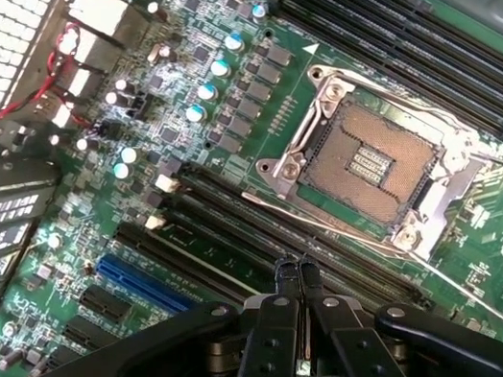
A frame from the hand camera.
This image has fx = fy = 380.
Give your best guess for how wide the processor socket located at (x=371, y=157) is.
Approx. 5.8 cm.
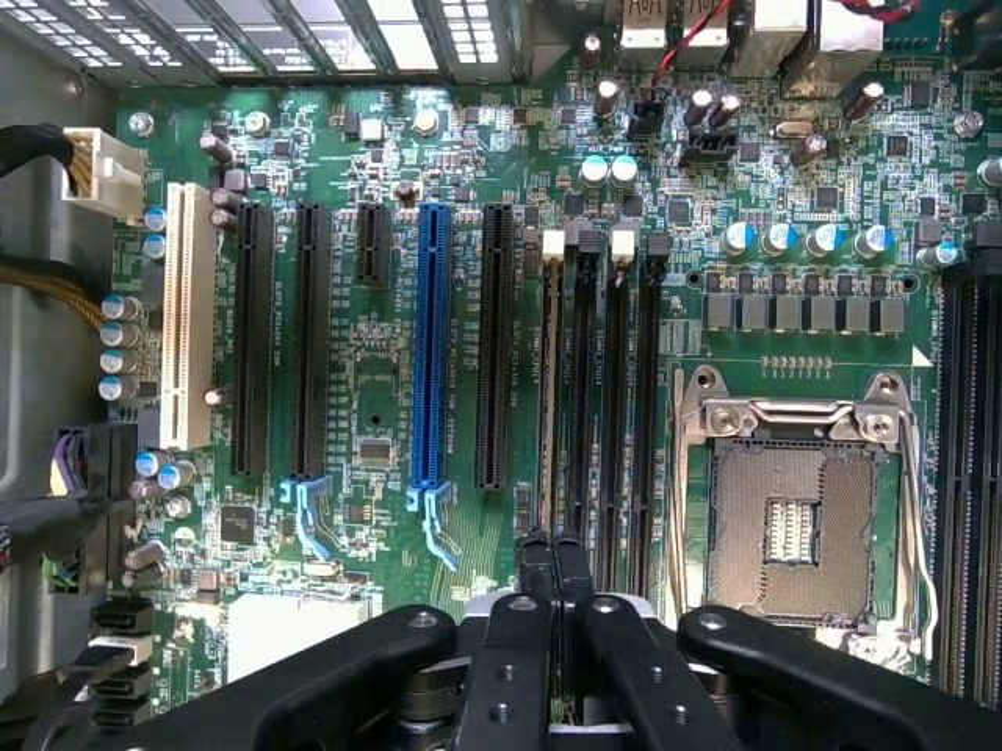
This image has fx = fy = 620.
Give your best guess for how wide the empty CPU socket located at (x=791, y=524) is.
Approx. 4.8 cm.
